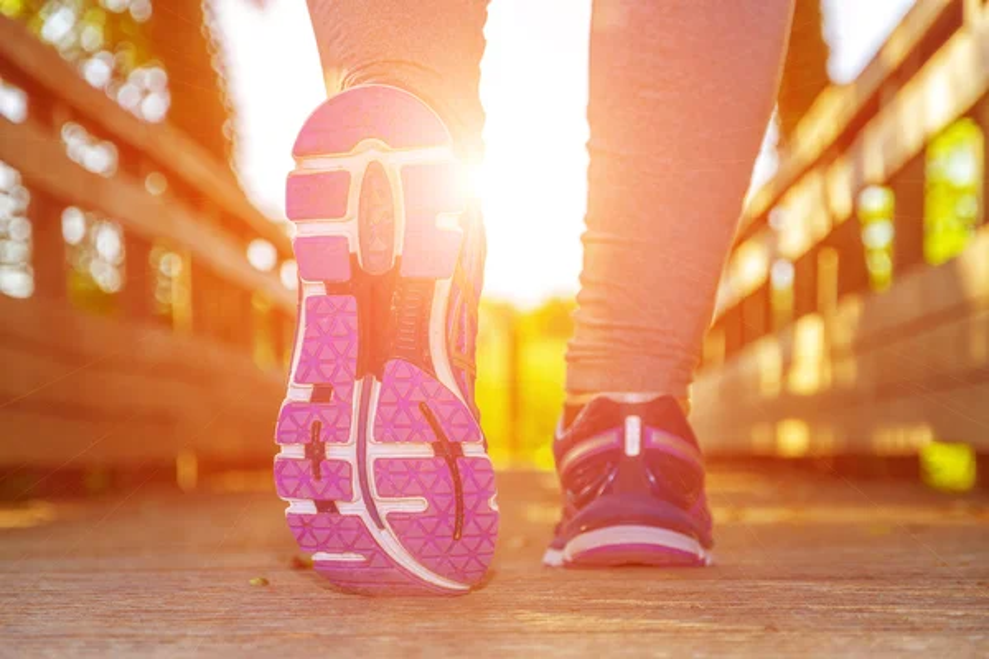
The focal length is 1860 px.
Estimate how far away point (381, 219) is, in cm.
90.9
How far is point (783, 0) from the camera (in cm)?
100.1
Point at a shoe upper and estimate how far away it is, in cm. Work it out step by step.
Position in the image: (632, 470)
Opposite edges: (554, 445), (704, 493)
Size in pixels = sqrt((704 - 554)^2 + (493 - 445)^2) = 157 px
Physical size: about 8.5 cm
Depth = focal length * physical size / size in pixels = 1860 * 8.5 / 157 = 100.7 cm
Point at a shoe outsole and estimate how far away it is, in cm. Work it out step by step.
Position in the image: (378, 358)
Opposite edges: (368, 86), (393, 590)
Size in pixels = sqrt((393 - 368)^2 + (590 - 86)^2) = 505 px
Physical size: about 24.2 cm
Depth = focal length * physical size / size in pixels = 1860 * 24.2 / 505 = 89.1 cm
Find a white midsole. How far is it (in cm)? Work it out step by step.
Position in the image: (625, 539)
Opposite edges: (546, 551), (699, 542)
Size in pixels = sqrt((699 - 546)^2 + (551 - 542)^2) = 153 px
Physical size: about 8.1 cm
Depth = focal length * physical size / size in pixels = 1860 * 8.1 / 153 = 98.5 cm
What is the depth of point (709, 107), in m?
0.997
